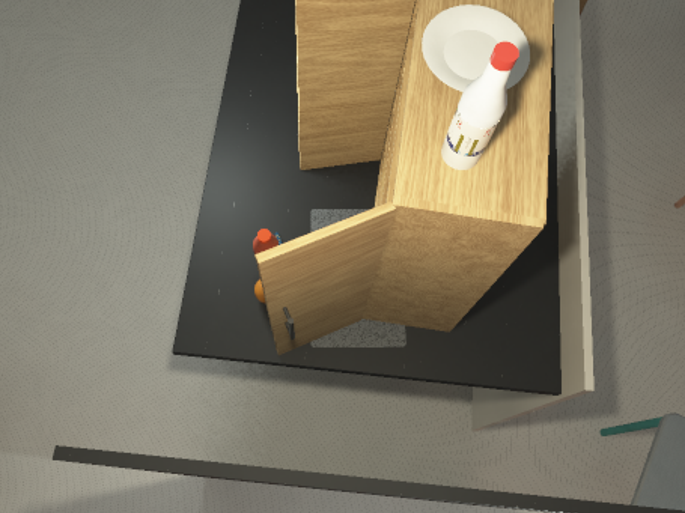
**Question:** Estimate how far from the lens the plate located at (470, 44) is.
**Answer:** 1.02 m

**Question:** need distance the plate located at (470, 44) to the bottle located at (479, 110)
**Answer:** 0.27 m

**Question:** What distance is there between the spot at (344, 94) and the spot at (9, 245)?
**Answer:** 1.72 m

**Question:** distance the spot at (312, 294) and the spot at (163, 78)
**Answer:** 1.97 m

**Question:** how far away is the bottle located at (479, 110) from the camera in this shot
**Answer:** 0.80 m

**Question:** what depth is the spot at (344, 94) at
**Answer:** 1.36 m

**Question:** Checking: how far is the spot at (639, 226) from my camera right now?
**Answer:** 2.61 m

